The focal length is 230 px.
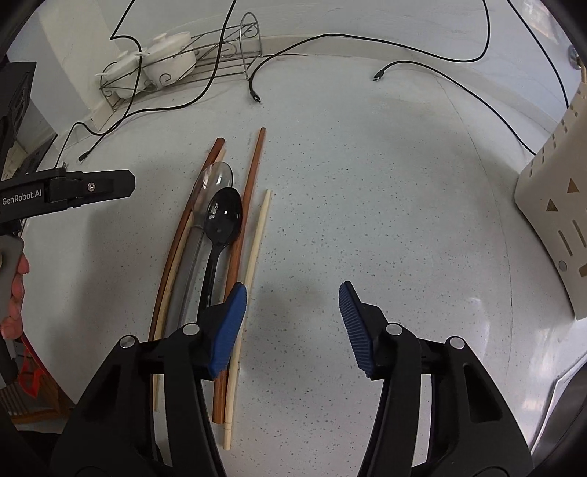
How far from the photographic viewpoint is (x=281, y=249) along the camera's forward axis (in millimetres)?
155

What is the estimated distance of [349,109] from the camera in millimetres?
215

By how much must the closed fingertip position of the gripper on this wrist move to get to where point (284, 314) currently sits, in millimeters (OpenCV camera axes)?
(-6, 16, 8)

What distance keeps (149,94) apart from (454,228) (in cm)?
49.1

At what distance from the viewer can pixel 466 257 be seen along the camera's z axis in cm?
13.8

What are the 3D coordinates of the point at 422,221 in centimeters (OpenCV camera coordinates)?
(10.1, -0.8, 15.4)

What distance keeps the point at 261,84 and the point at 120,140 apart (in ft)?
0.745

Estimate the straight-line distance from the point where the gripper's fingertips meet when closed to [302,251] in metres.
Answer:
0.034

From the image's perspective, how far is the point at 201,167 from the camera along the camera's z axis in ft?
0.644

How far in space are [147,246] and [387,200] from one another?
0.202m

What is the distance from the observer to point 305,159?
0.188 m

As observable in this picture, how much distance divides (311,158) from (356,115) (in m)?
0.082

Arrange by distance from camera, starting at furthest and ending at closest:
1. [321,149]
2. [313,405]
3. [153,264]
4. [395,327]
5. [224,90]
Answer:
[224,90], [321,149], [153,264], [313,405], [395,327]

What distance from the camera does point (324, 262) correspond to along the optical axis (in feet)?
0.489

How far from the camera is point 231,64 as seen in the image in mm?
293

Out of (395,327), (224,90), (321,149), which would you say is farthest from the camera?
(224,90)

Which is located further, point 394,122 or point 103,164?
point 103,164

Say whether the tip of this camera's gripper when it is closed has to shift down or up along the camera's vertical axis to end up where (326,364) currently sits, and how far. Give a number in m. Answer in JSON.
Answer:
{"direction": "down", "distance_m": 0.045}

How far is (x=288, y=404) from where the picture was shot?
0.364 ft

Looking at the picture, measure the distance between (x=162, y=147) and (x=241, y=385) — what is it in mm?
252

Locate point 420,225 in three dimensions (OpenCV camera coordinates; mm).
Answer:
(99, -5, 153)

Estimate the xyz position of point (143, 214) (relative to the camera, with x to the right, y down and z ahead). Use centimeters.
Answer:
(-14.1, -1.6, 18.2)

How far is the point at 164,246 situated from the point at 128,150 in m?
0.178

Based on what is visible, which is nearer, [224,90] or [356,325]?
[356,325]

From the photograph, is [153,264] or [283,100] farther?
[283,100]

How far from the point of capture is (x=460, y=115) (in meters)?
0.209

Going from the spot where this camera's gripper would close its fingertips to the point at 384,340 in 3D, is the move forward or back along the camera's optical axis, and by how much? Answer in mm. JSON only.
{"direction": "back", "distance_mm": 58}
